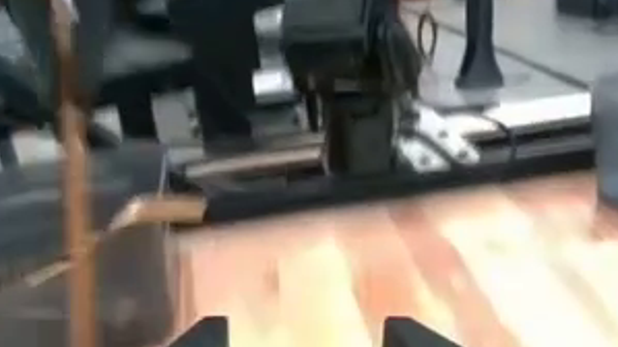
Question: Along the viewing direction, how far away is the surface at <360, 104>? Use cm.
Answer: Roughly 51.5 centimeters from the viewpoint.

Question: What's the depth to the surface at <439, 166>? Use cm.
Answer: Its depth is about 54.4 centimeters.

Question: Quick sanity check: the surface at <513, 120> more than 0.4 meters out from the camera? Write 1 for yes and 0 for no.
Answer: 1

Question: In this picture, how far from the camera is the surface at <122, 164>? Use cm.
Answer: I'd estimate 47.9 centimeters.

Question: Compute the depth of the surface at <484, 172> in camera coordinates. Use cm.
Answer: I'd estimate 54.8 centimeters.

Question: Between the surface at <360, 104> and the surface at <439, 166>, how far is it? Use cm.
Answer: About 8.4 centimeters.

